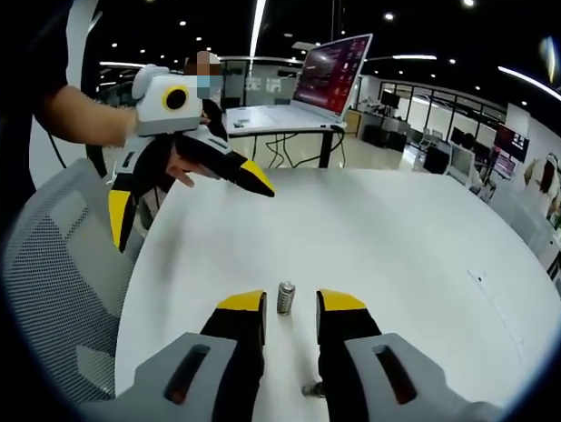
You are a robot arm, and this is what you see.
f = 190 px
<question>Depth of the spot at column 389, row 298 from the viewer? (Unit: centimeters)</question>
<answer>Estimated at 20.9 centimeters.</answer>
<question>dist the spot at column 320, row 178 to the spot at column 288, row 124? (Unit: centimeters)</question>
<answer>Straight line: 18.3 centimeters.</answer>
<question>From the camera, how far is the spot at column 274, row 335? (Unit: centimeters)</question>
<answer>Approximately 17.3 centimeters.</answer>
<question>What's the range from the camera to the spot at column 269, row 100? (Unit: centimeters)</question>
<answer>Estimated at 485.1 centimeters.</answer>
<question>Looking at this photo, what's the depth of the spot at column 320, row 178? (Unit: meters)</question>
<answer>0.496 meters from the camera.</answer>
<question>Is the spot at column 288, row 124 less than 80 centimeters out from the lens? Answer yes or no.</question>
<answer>Yes</answer>
